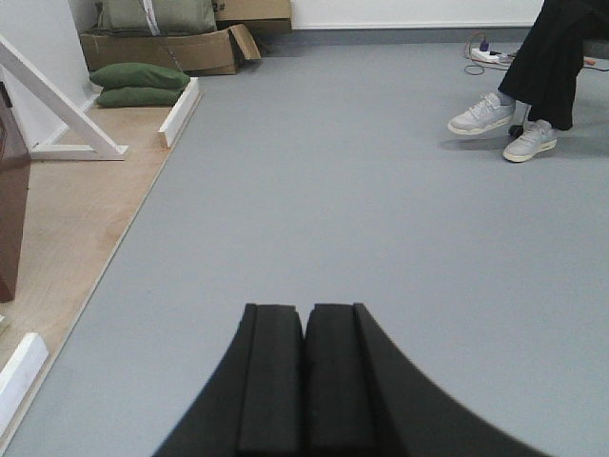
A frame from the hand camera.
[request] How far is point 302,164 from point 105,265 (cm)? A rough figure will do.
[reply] 86
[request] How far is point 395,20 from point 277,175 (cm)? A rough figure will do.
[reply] 186
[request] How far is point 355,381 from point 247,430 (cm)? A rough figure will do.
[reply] 3
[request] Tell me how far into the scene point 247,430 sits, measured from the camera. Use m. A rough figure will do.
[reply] 0.09
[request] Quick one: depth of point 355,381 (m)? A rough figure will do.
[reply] 0.11
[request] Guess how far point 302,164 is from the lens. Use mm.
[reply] 1962
